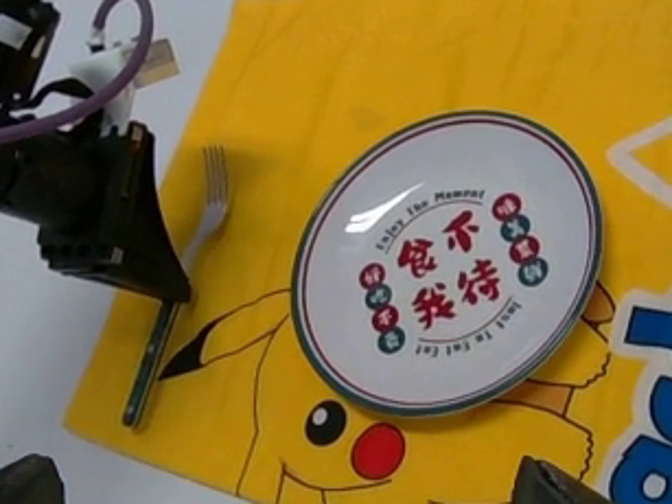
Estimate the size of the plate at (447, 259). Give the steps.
Actual span: about 19.9 cm
Edges: (344, 397), (550, 133)
Span in pixels = sqrt((550 - 344)^2 + (397 - 133)^2) = 335 px
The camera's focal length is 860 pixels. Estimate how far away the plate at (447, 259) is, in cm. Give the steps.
Depth = focal length * actual span / span in pixels = 860 * 19.9 / 335 = 51.1 cm
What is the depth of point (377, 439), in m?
0.519
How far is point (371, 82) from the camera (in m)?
0.613
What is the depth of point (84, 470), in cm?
63.7
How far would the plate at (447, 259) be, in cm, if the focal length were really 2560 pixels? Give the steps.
Depth = focal length * actual span / span in pixels = 2560 * 19.9 / 335 = 152.1 cm
